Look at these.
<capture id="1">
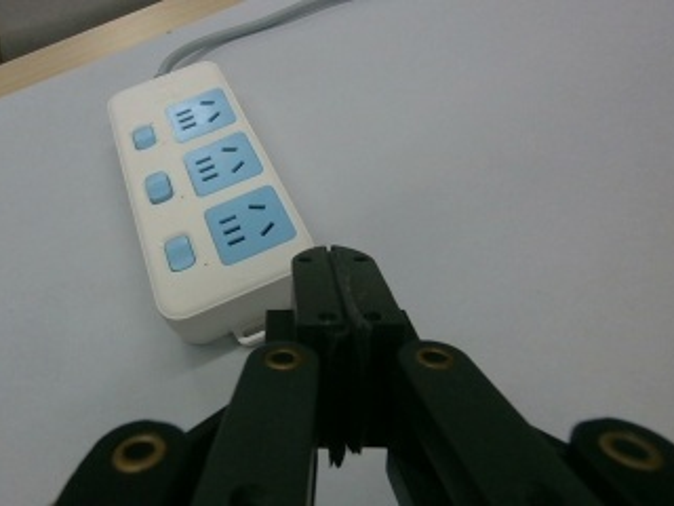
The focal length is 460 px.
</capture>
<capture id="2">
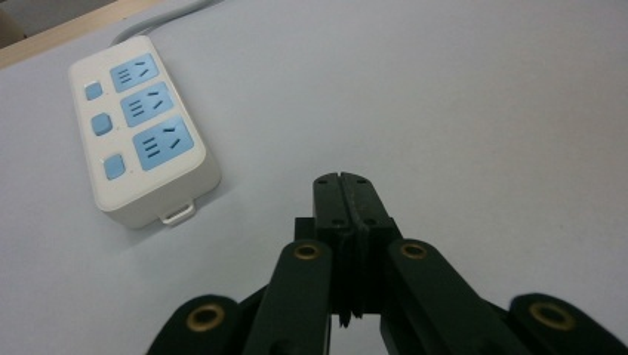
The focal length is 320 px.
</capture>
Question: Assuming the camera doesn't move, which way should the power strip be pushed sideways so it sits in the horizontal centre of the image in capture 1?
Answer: right

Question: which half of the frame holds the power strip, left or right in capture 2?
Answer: left

